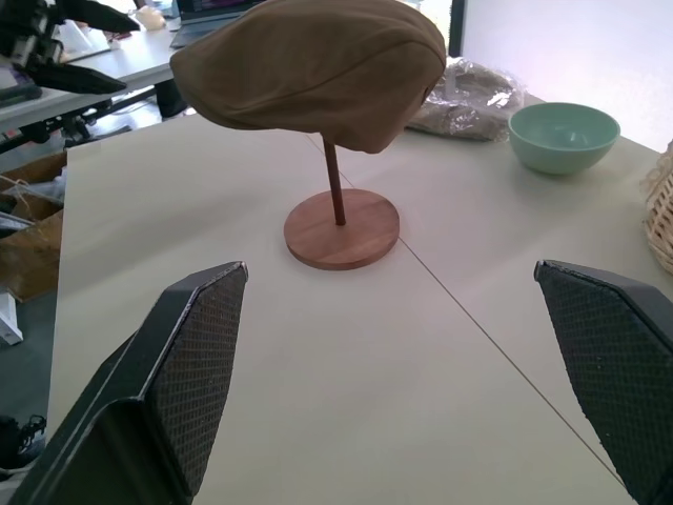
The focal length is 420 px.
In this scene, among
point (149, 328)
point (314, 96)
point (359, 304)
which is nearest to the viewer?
point (149, 328)

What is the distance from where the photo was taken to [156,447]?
0.201ft

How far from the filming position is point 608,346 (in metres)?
0.076

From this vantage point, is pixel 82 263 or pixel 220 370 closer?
pixel 220 370

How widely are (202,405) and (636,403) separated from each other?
0.241ft

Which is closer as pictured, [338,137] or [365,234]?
[338,137]

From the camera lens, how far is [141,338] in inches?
2.60

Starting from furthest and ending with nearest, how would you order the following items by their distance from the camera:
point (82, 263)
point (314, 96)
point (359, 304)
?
point (82, 263) > point (359, 304) > point (314, 96)

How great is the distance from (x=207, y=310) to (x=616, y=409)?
7.6cm

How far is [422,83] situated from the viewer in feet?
1.126

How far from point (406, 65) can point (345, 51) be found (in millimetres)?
50

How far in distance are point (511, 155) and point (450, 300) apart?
0.939 ft

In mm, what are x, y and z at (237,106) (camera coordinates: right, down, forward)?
(-79, -120, 339)

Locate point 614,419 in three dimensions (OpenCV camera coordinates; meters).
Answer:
(0.050, 0.030, 0.074)

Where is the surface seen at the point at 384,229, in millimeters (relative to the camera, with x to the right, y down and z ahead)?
(58, -27, 484)

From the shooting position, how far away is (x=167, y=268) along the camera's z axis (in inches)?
19.01

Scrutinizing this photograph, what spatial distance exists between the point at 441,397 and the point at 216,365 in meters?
0.288

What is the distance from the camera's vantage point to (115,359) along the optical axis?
0.064 metres

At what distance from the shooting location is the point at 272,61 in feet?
1.073

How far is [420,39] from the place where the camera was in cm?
32.4

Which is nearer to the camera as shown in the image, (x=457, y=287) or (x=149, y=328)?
(x=149, y=328)

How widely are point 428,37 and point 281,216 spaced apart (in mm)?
277

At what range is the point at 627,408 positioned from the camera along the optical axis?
7.1 cm
